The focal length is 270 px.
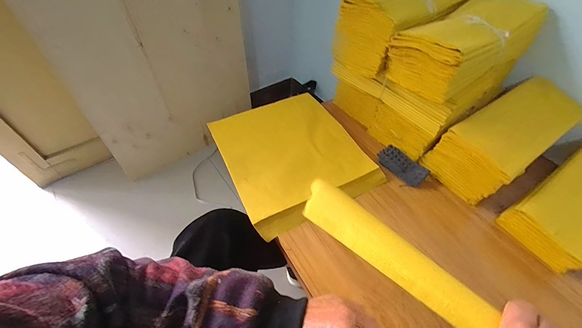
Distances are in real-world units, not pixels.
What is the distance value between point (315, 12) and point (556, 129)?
1069 mm

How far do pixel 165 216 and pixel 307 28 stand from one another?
1.088 meters

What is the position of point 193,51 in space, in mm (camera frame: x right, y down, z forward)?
(-339, -390, 924)

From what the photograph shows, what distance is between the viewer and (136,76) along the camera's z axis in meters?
0.790

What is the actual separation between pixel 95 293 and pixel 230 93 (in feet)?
3.215

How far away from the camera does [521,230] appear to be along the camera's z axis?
48.7 centimetres

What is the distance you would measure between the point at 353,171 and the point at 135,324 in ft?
1.473

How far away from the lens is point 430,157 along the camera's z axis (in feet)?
1.903

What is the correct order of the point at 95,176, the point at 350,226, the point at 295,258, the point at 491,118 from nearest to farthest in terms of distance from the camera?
the point at 350,226 < the point at 295,258 < the point at 491,118 < the point at 95,176

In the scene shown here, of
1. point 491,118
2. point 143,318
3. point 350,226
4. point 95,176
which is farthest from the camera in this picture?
point 95,176

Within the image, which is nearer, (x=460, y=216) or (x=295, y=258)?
(x=295, y=258)

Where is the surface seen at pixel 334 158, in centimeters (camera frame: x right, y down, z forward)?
(9.7, -1.1, 59.4)

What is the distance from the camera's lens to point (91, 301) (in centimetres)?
23.1

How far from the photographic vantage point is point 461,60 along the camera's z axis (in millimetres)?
435

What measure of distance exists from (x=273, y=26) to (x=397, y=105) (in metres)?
0.846

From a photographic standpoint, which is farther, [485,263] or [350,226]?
[485,263]

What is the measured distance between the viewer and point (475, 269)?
473 mm

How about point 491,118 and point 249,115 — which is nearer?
point 491,118

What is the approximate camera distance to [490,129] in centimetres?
51.8

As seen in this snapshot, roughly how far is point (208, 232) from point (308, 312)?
0.335 metres

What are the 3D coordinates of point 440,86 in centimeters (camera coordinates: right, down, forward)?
(27.0, -13.9, 47.9)

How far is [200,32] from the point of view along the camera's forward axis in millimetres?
913

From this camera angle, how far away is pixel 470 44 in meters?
0.439
